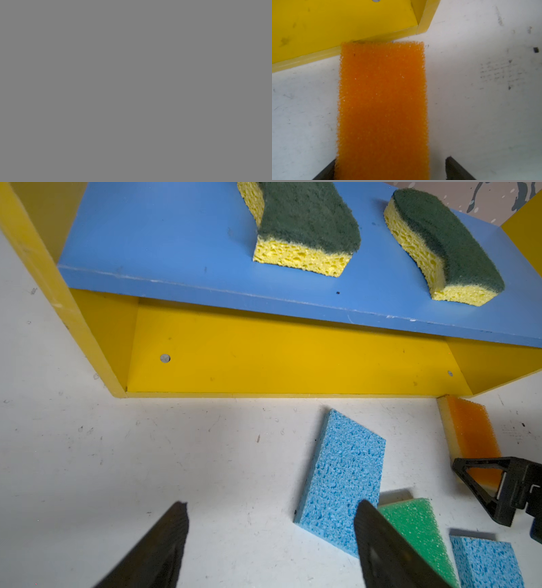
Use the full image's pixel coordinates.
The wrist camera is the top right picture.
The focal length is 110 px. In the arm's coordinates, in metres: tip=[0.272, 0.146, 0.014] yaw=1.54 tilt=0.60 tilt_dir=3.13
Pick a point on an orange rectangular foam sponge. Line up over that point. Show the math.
Orange rectangular foam sponge: at (381, 103)
Spot straight below the gripper: (393, 158)
Offset right in the image ~ -0.008 m
Offset up in the image ~ 0.045 m
Image right, in the arm's axes = (cos(yaw), sin(yaw)) = (cos(1.54), sin(1.54)) = (0.031, 1.000)
Image up, in the arm's axes = (-sin(yaw), cos(yaw)) = (-1.000, 0.031)
Move = offset right * image right + offset up * image up = -0.008 * (0.031, 1.000) + 0.045 * (-1.000, 0.031) = (-0.045, -0.007) m
New position = tip + move = (0.272, 0.146) + (-0.045, -0.007) = (0.227, 0.139) m
Length of the move = sqrt((-0.045)**2 + (-0.007)**2) = 0.046 m
Already lined up (within 0.02 m)? 0.046 >= 0.02, so no
